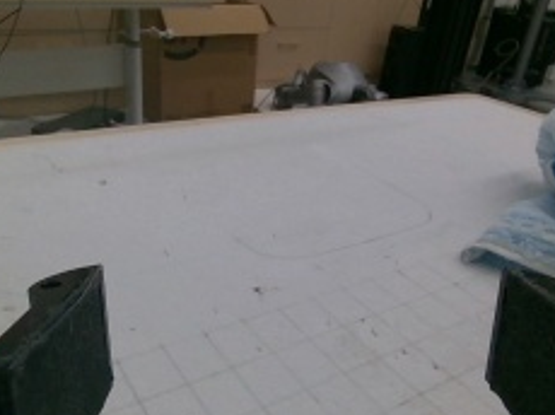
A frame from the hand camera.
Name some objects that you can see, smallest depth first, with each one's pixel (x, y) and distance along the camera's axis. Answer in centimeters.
- brown cardboard box: [206, 66]; 237.7 cm
- black computer tower: [399, 76]; 268.4 cm

